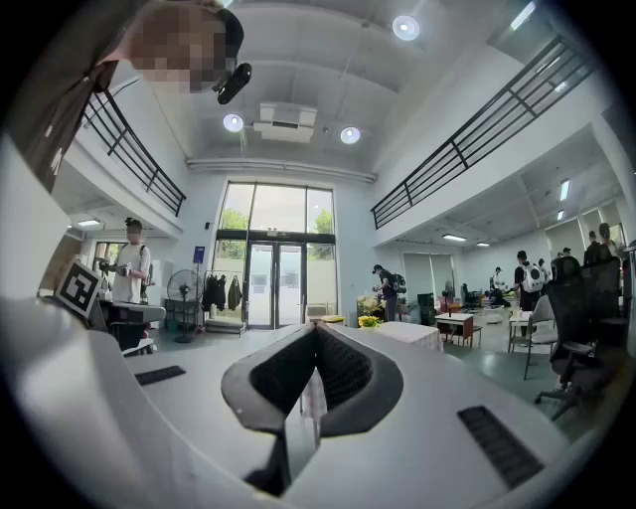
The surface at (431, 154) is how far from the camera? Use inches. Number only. 90.9
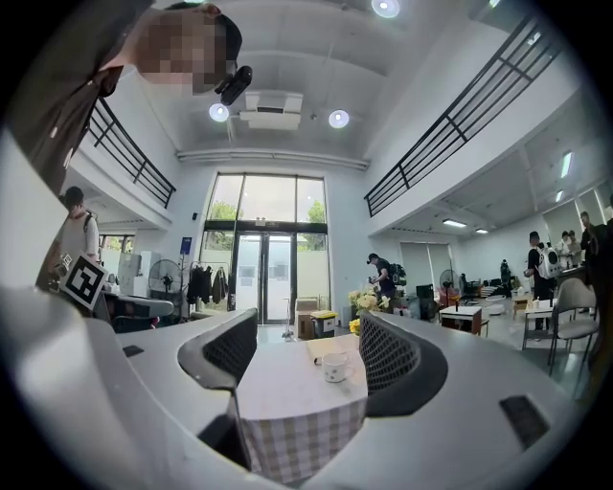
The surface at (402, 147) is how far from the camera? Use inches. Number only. 102.4
